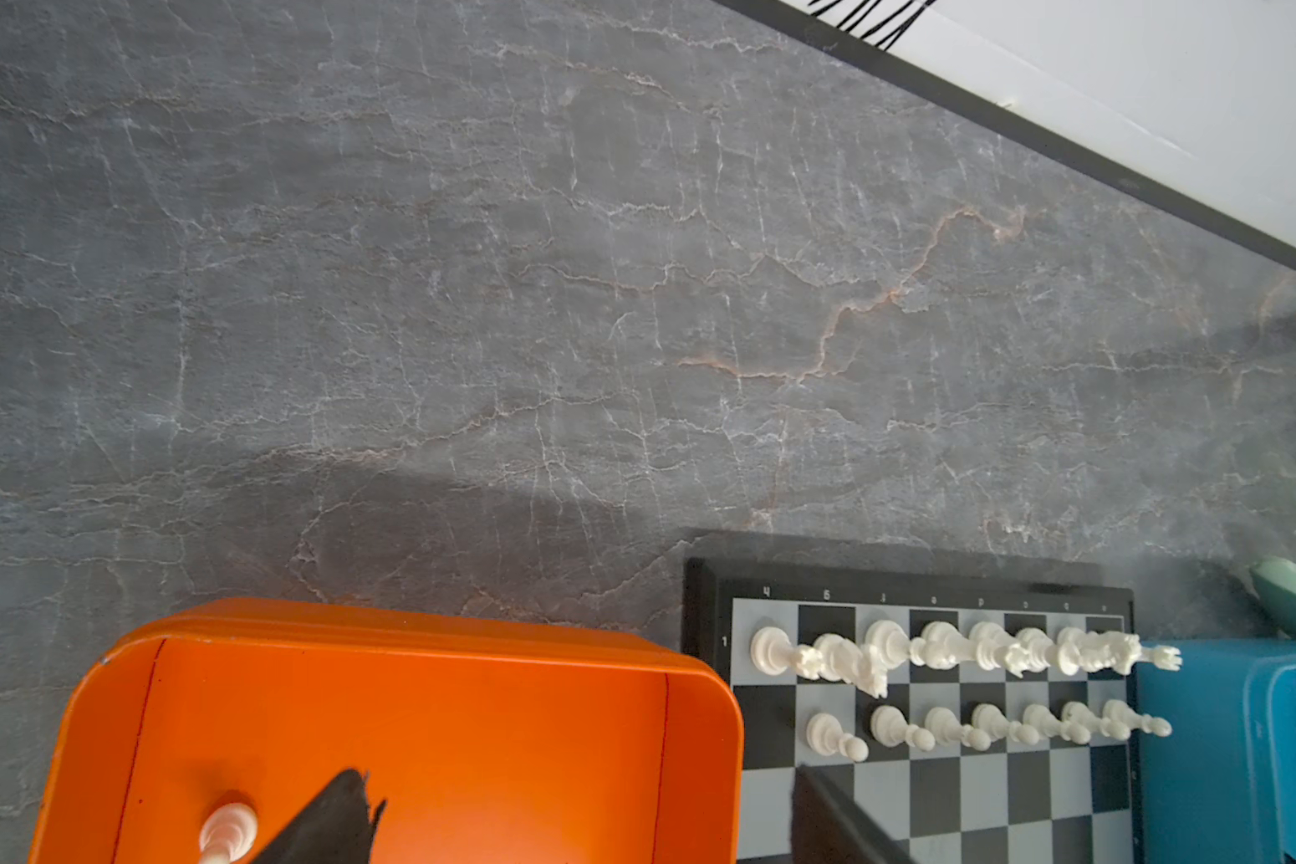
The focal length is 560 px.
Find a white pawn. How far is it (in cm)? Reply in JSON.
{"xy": [825, 735], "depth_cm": 23.3}
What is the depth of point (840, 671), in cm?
23.0
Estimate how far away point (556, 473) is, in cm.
23.0
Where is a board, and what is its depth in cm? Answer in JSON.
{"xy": [1015, 823], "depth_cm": 27.3}
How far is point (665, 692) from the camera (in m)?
0.232
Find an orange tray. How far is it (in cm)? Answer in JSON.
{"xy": [547, 746], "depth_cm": 21.5}
